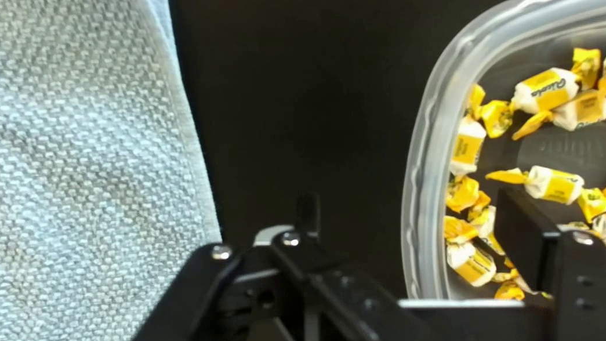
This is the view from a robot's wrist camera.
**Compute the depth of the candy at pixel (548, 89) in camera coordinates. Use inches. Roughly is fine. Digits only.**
7

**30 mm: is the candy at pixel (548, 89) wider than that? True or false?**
false

